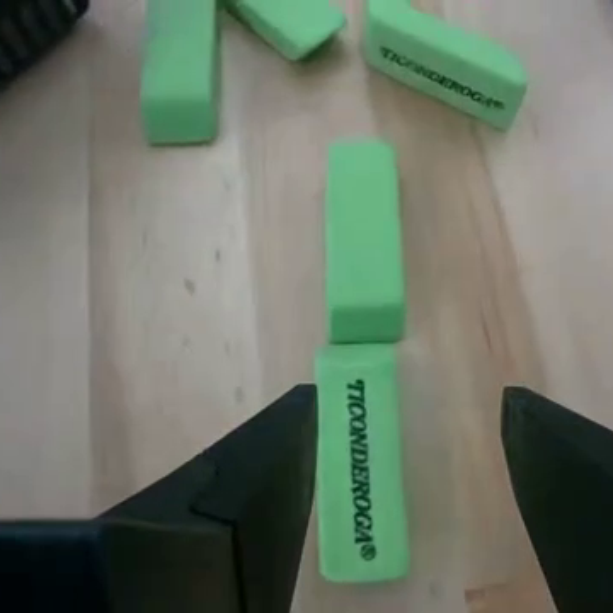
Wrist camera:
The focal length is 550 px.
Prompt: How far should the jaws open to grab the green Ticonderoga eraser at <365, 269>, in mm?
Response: 21 mm

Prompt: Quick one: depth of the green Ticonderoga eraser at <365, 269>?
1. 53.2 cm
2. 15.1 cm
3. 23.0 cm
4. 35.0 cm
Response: 2.

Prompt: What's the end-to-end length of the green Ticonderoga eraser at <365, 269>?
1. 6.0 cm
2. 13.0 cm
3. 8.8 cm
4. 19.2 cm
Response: 1.

